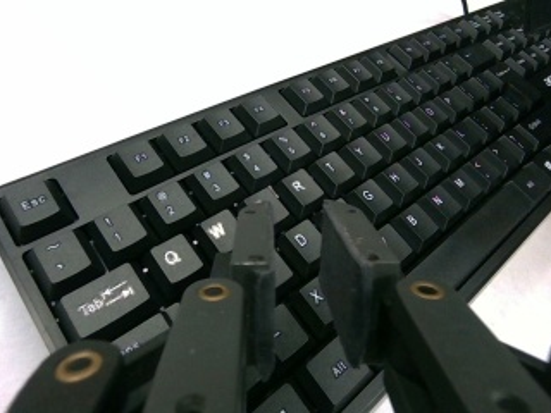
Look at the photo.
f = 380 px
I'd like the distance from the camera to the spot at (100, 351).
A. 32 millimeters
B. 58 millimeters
B
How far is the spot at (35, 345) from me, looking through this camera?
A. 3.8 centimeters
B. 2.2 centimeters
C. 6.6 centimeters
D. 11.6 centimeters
D
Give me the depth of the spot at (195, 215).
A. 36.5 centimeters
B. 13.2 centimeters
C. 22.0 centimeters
B
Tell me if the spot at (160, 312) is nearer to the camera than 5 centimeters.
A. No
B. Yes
A
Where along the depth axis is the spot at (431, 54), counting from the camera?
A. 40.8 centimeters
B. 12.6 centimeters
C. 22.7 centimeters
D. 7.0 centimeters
C
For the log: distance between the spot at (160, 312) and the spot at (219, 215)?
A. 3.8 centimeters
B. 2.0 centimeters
A
